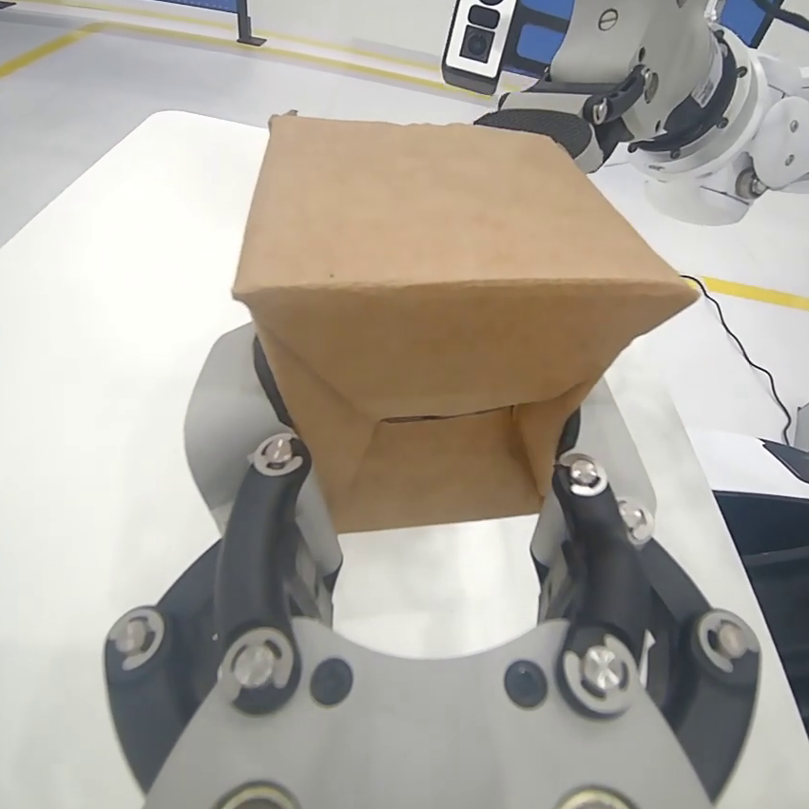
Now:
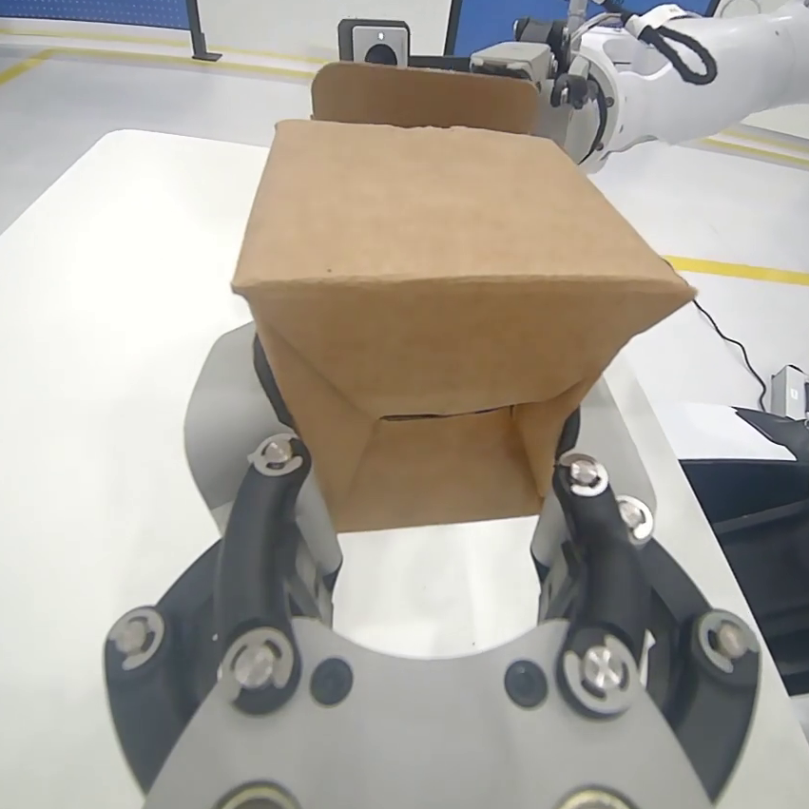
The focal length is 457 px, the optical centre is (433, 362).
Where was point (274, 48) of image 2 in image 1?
[318, 36]
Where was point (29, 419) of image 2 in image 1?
[62, 401]
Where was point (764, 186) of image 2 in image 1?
[804, 212]
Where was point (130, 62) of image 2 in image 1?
[176, 41]
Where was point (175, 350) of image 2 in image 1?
[211, 341]
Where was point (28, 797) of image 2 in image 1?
[38, 798]
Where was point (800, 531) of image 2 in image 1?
out of view
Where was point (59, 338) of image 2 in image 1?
[96, 320]
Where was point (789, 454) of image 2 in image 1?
out of view
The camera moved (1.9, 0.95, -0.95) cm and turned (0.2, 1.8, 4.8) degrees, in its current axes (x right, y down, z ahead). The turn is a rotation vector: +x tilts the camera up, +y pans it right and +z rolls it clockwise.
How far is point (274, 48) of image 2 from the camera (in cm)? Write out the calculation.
Same point in image 1: (318, 36)
Lens distortion: too large to triangulate
Estimated depth ≈ 257.6 cm
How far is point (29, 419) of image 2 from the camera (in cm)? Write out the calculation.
Same point in image 1: (62, 401)
Lens distortion: too large to triangulate
Estimated depth ≈ 28.4 cm
